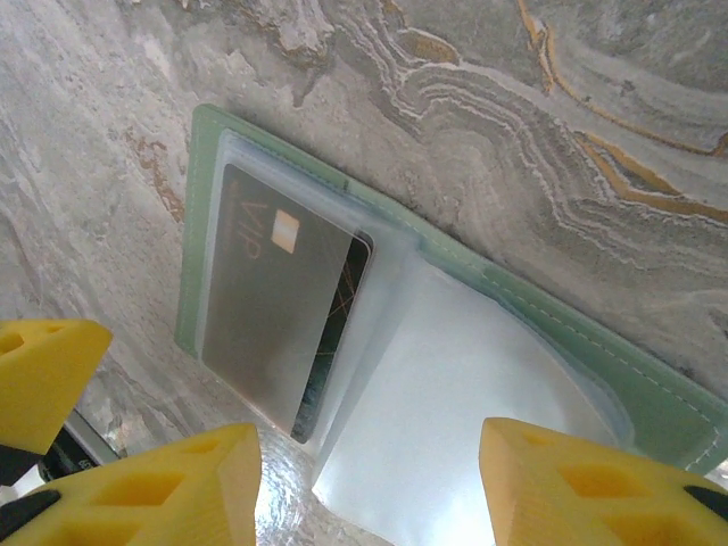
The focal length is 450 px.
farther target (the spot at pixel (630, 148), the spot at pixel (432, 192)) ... the spot at pixel (432, 192)
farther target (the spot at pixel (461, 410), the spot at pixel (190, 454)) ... the spot at pixel (461, 410)
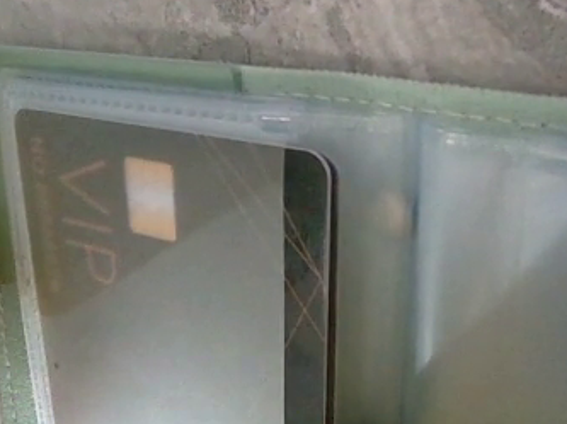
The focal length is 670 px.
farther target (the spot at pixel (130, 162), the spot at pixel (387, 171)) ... the spot at pixel (130, 162)
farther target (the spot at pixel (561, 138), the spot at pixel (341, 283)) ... the spot at pixel (341, 283)
